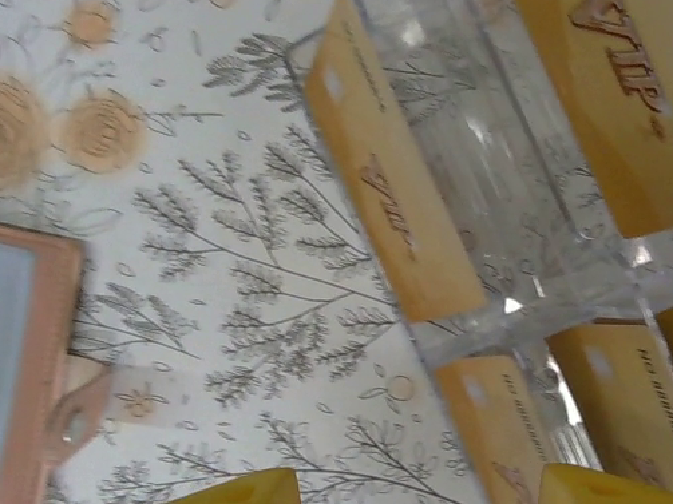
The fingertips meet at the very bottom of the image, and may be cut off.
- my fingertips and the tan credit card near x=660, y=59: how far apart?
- Roughly 8.8 cm.
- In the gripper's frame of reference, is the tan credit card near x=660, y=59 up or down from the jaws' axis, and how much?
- 7.0 cm up.
